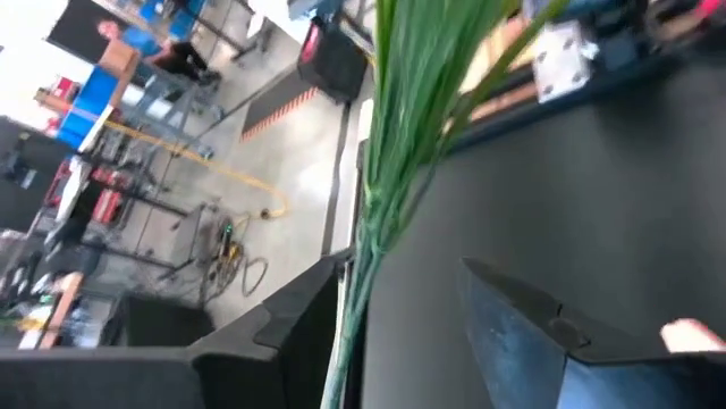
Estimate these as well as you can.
- Where along the depth axis is the spot at pixel (49, 48), counting from the camera?
- about 3.61 m
- Where along the depth axis is the spot at pixel (575, 50), counting from the camera?
- about 0.41 m
- Where along the depth axis is the spot at pixel (345, 46), counting from the camera?
- about 2.27 m
- Where along the depth axis is the spot at pixel (207, 77), counting from the camera?
- about 4.67 m
- Where along the depth axis is the spot at pixel (581, 103), counting from the camera?
- about 0.40 m
- Where along the depth axis is the spot at pixel (128, 233), counting from the camera?
- about 4.80 m
- Please tell me the depth of the spot at pixel (203, 269) as seen from the camera.
- about 2.97 m
- Compute the norm of the vector from the spot at pixel (203, 269) to the spot at pixel (345, 46).
- about 2.04 m
